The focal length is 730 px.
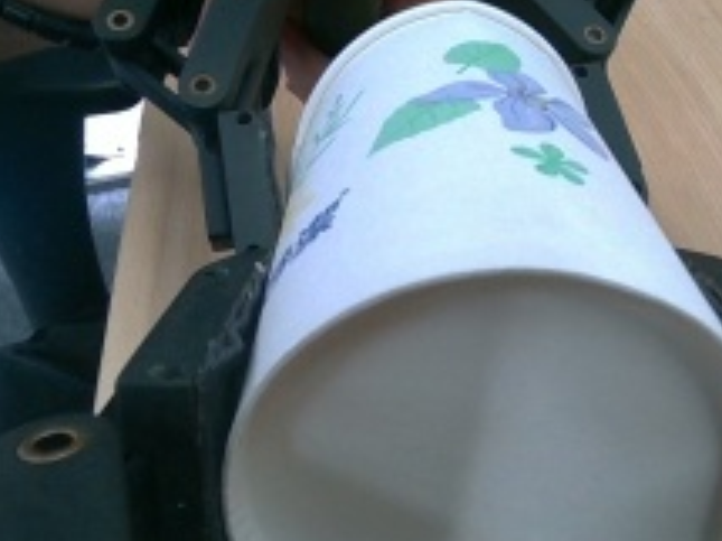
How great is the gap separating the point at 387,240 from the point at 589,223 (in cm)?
2.0

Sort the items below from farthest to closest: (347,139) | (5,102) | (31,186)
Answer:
(31,186)
(5,102)
(347,139)

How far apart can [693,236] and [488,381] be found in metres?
0.247

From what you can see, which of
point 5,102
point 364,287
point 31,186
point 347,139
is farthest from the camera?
point 31,186

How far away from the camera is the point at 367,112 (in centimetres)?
9.5

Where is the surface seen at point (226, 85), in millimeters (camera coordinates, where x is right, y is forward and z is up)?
(-26, 147, 37)

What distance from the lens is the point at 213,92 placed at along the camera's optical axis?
147mm

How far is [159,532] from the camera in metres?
0.075

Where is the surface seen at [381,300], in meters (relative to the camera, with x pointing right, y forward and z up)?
(0.002, 0.065, -0.003)

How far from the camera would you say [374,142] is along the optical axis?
87 mm

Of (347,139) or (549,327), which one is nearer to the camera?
(549,327)

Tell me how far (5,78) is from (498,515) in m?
0.441

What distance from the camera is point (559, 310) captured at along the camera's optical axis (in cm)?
6.6

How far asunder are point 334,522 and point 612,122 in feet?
0.362

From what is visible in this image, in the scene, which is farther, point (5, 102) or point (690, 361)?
point (5, 102)

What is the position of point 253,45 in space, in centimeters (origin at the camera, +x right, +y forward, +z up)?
(-2.2, 15.4, 4.7)

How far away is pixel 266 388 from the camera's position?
7.0 cm

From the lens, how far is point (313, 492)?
0.244ft

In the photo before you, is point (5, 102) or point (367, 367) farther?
point (5, 102)

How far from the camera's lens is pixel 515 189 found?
0.072 m

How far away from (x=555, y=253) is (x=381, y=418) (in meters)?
0.023

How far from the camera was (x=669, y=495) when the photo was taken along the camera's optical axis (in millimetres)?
73

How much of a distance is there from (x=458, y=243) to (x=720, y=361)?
0.089ft
